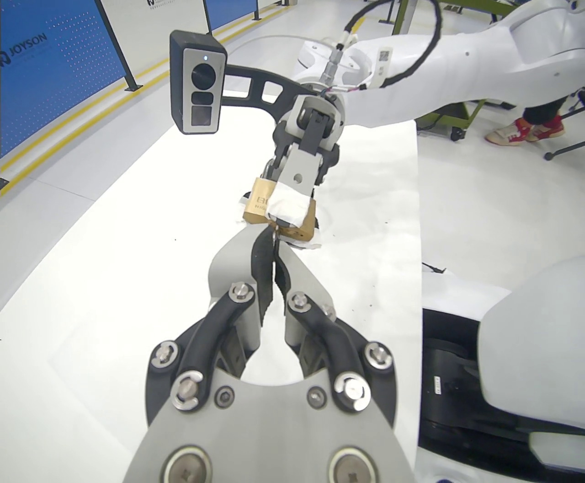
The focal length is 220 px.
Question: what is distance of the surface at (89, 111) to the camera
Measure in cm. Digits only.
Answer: 172.8

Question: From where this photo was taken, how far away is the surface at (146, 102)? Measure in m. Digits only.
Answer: 1.872

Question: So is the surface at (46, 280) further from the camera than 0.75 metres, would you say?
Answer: No.

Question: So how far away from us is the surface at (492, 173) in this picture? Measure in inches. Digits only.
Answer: 53.8

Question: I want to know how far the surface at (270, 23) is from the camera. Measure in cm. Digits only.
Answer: 312.9

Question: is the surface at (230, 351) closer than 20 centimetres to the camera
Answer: Yes.

